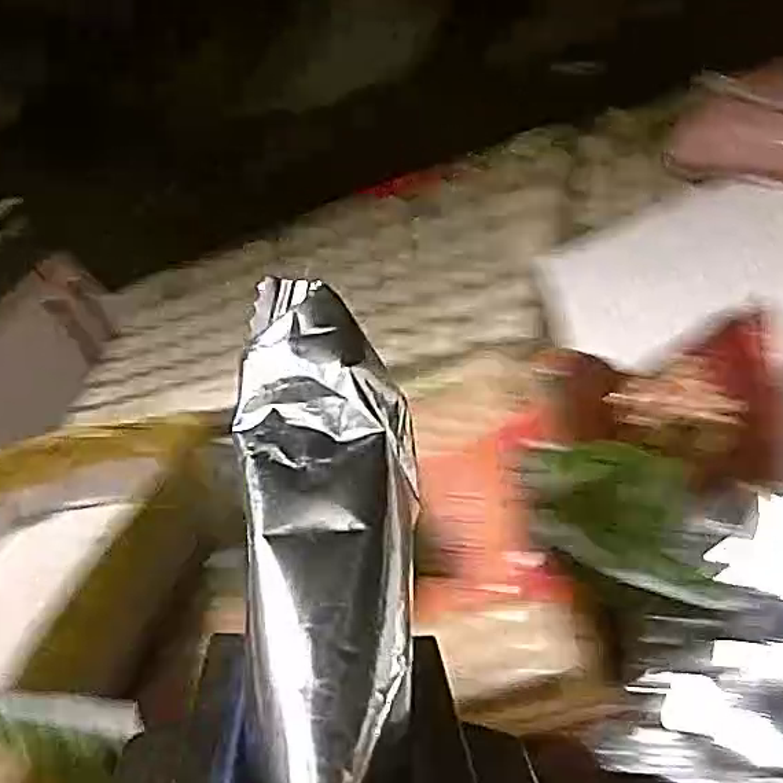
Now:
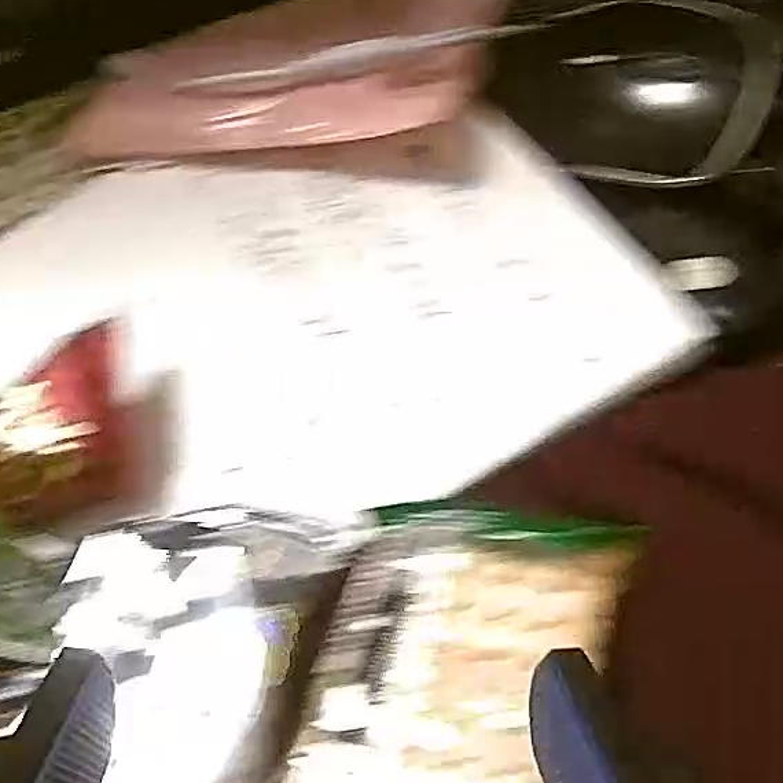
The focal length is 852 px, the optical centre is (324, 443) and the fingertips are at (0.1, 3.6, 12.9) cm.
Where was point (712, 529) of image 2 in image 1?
out of view
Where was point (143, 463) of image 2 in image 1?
[781, 448]
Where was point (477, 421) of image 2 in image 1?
out of view
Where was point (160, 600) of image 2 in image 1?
out of view
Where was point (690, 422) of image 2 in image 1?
out of view
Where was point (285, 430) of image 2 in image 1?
out of view
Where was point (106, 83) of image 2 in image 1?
[705, 99]
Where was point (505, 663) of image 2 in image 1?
out of view
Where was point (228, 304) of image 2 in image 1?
out of view
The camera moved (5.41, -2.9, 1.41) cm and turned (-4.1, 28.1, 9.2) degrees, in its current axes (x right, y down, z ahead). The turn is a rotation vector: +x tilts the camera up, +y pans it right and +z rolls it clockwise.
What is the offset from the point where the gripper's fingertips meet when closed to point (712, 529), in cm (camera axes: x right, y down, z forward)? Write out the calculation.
In image 1: out of view, so can't triangulate
Depth by eye ~ 15.4 cm
Right of the camera ~ 7.6 cm
Down from the camera ~ 1.7 cm
From the fingertips = (right, down, depth) - fingertips = (7.6, 1.7, 15.4) - (0.1, 3.6, 12.9) = (7.5, -1.9, 2.5) cm
Is that point where the fingertips would close? no
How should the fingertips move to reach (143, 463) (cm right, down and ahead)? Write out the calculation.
In image 1: (781, 448)
Lens distortion: too large to triangulate
Depth by eye ~ 21.1 cm
Right of the camera = (x - centre x) * depth / focal length = (143 - 324) * 21.1 / 852 = -4.5 cm
Down from the camera = (y - centre y) * depth / focal length = (463 - 443) * 21.1 / 852 = 0.5 cm
From the fingertips = (right, down, depth) - fingertips = (-4.5, 0.5, 21.1) - (0.1, 3.6, 12.9) = (-4.6, -3.1, 8.2) cm
Is that point where the fingertips would close? no
